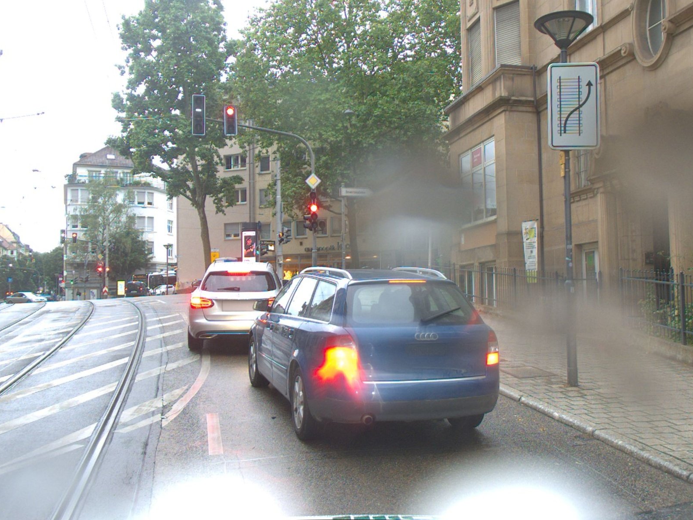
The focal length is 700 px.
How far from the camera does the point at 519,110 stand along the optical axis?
18252 millimetres

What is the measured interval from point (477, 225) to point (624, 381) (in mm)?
11924

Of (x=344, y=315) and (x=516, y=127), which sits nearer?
(x=344, y=315)

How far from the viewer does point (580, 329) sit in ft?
47.3

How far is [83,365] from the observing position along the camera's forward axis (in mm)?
10400

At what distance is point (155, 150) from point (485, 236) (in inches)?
1353

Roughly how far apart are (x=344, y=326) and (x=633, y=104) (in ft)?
37.1

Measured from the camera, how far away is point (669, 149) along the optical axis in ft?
42.6

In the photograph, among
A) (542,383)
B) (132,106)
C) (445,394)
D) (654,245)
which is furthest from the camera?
(132,106)

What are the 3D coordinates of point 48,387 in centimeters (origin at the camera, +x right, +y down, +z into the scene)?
(-370, 151, 872)

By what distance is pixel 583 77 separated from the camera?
27.7 feet

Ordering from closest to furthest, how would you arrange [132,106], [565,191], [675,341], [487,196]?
[675,341] → [565,191] → [487,196] → [132,106]

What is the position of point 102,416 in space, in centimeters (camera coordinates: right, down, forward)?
(-243, 148, 699)

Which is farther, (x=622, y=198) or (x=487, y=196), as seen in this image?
(x=487, y=196)

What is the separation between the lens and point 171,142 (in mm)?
54950

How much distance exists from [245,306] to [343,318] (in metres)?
6.05

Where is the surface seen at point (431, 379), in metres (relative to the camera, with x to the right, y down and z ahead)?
(0.68, 0.90, 5.56)

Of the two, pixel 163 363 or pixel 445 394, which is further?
pixel 163 363

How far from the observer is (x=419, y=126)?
4200 cm

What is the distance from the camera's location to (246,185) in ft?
209

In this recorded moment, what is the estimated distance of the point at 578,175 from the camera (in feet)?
54.9

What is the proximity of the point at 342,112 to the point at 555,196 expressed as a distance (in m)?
26.7

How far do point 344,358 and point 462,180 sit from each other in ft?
54.6
